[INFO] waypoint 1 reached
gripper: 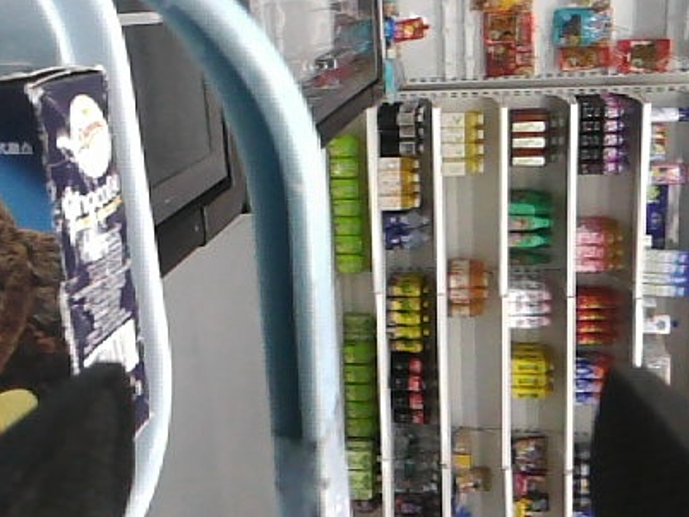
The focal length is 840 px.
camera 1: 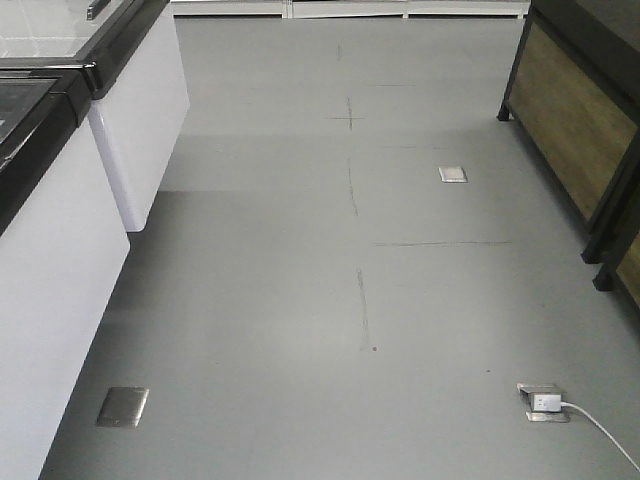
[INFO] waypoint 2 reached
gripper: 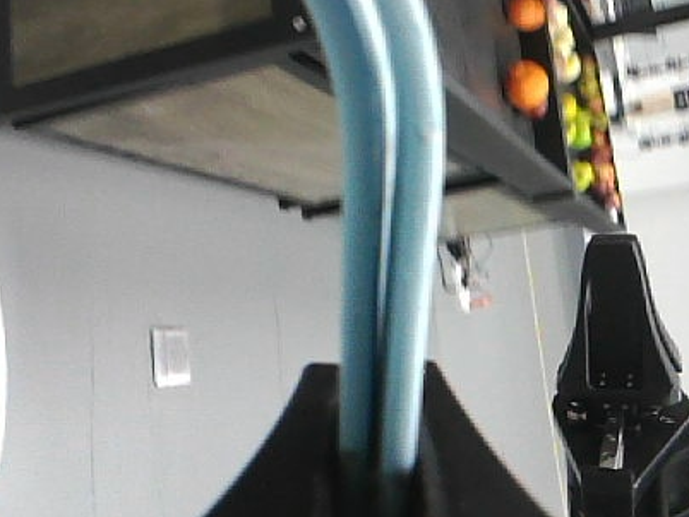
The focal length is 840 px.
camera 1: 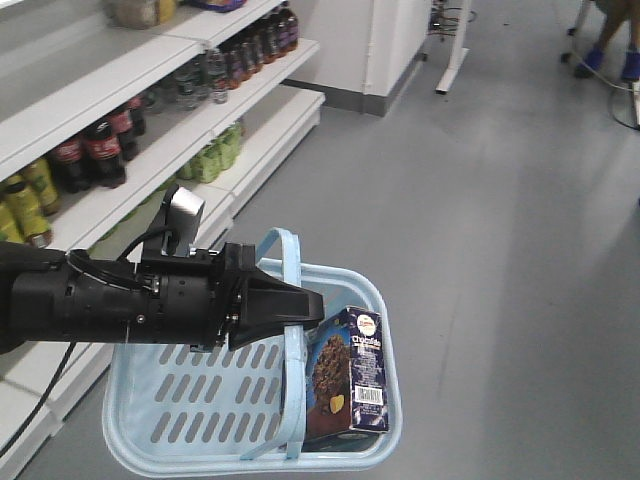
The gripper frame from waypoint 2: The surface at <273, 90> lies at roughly 1111 millimetres from the camera.
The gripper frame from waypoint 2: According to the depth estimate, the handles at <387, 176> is 91 millimetres from the camera.
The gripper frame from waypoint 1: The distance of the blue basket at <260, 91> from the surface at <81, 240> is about 145 millimetres.
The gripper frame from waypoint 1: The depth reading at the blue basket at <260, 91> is 116 millimetres.
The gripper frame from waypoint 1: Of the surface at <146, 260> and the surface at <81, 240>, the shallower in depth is the surface at <81, 240>.
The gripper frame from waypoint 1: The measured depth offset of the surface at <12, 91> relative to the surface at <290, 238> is 110 millimetres.
